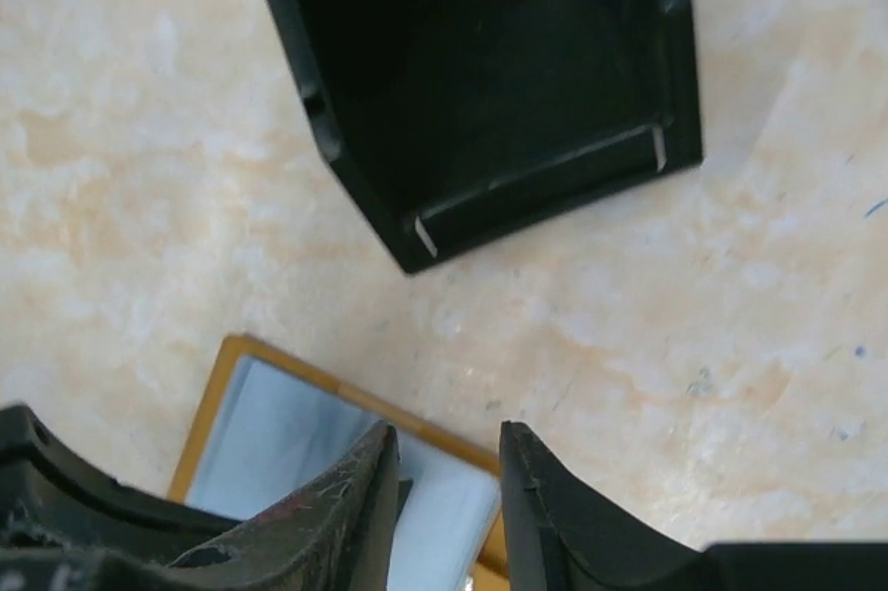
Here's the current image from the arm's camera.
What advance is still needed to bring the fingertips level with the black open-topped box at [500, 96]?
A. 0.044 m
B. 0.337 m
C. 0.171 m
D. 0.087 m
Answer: C. 0.171 m
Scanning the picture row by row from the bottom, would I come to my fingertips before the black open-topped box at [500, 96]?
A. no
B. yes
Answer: B. yes
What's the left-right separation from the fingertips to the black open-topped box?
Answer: Right 0.018 m.
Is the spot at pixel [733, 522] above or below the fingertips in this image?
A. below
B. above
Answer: A. below
